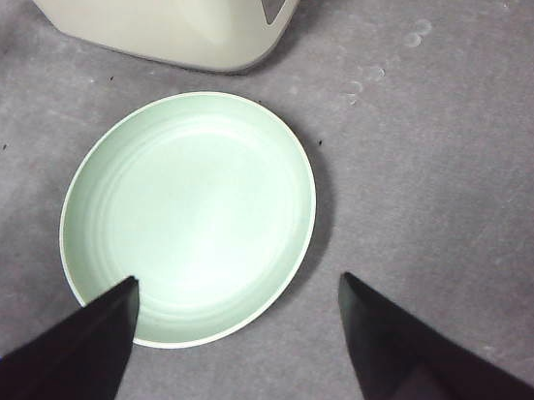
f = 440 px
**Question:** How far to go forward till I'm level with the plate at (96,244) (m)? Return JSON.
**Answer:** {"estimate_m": 0.202}

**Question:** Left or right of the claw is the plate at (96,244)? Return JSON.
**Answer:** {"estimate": "left"}

